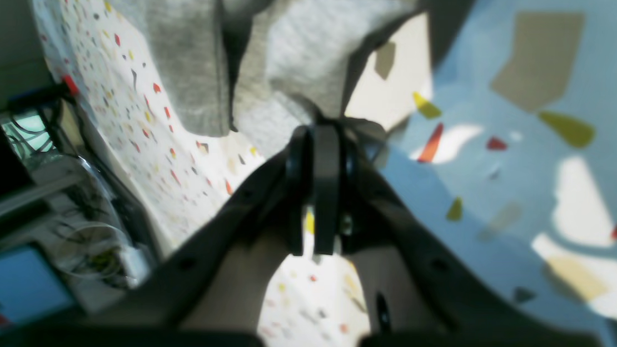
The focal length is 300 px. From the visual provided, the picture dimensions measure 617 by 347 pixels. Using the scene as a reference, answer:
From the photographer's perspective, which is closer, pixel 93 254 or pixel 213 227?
pixel 213 227

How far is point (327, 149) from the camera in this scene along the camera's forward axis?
0.312ft

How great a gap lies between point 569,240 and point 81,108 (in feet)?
2.172

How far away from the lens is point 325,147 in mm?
96

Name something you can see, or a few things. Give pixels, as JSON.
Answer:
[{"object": "grey shirt", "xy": [304, 49]}]

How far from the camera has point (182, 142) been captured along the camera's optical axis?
0.772ft

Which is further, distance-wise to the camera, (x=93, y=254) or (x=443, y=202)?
(x=93, y=254)

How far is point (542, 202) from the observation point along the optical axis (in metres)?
0.070

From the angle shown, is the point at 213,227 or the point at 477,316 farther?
the point at 213,227

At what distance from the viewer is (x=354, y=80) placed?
0.093 metres

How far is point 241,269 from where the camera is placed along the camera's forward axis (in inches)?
2.94

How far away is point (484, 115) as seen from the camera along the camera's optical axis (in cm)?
7.1

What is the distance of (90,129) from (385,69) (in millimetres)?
619

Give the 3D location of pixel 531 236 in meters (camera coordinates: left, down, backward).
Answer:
(-0.057, 0.016, -0.075)

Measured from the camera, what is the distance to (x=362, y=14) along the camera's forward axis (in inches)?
3.06

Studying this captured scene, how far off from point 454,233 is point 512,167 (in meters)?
0.029

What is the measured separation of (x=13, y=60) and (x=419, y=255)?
0.735m

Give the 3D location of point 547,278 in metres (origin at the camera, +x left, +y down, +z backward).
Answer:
(-0.063, 0.028, -0.076)
